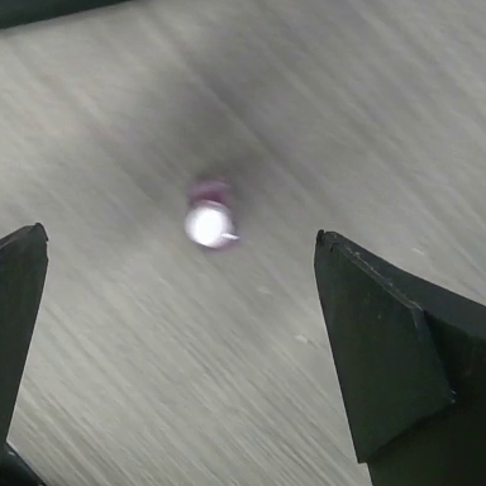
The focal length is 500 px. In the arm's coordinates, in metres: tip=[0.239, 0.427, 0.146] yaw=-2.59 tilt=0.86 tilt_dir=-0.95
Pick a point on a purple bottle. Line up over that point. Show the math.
Purple bottle: at (209, 219)
Where the gripper would land: (192, 224)
Gap right in the image ≈ 0.007 m
Gap up in the image ≈ 0.002 m
Image right, in the arm's axes = (cos(yaw), sin(yaw)) = (cos(-2.59), sin(-2.59)) = (-0.852, -0.524)
Image up, in the arm's axes = (-sin(yaw), cos(yaw)) = (0.524, -0.852)
Move = gap right * image right + gap up * image up = 0.007 * (-0.852, -0.524) + 0.002 * (0.524, -0.852) = (-0.005, -0.005) m
New position = tip + move = (0.239, 0.427) + (-0.005, -0.005) = (0.234, 0.422) m
Distance to move = sqrt((-0.005)^2 + (-0.005)^2) = 0.007 m
Lined up before the move (within 0.02 m)? 0.007 < 0.02, so yes
